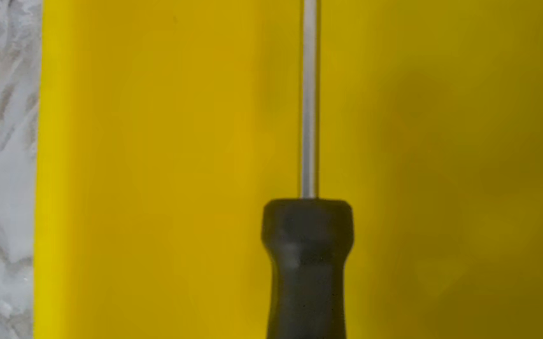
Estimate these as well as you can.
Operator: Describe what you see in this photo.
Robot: A tool with a black handle and a thin metal shaft lies on a bright yellow surface, with the handle toward the bottom of the picture. The yellow surface fills most of the view and is darker on the right side. Along the left edge there is a strip of grey and white marbled surface.
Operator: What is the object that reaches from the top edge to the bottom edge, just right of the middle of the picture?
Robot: A screwdriver
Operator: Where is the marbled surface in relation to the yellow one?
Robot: The marbled surface is to the left of the yellow one.
Operator: Compute the depth of the screwdriver at pixel x=307, y=330 in camera coordinates.
Robot: 7.9 cm
Operator: Compute the depth of the spot at pixel x=415, y=151 in camera coordinates.
Robot: 12.2 cm
